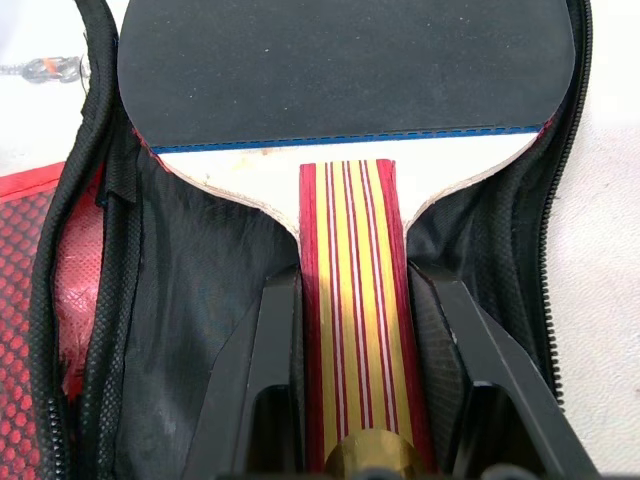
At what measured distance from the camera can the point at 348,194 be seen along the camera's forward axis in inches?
3.88

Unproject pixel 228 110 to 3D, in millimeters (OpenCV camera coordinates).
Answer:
(-25, -38, 113)

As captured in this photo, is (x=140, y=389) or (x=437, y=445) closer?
(x=437, y=445)

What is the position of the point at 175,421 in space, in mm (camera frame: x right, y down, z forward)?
(-38, 49, 107)

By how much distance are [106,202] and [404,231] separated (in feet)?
0.321

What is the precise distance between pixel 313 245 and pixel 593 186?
10.6cm

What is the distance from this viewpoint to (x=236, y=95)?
0.115 metres

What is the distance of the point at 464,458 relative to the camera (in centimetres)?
6.3

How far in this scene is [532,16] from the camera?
12.2 cm

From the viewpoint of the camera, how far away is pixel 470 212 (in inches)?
4.62

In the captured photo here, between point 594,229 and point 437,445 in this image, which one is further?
point 594,229

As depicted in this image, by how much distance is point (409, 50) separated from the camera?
0.119 m

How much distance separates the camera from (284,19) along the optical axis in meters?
0.126

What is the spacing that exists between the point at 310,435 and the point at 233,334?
2.6 centimetres

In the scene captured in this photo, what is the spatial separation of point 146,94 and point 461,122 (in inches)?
3.67

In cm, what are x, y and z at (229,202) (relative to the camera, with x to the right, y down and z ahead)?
(-2.7, -1.2, 12.6)

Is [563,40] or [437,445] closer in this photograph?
[437,445]

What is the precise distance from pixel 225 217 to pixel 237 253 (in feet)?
0.039

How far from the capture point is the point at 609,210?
0.128 m

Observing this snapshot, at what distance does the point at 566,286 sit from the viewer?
0.398 ft

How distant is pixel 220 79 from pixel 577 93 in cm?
11.5
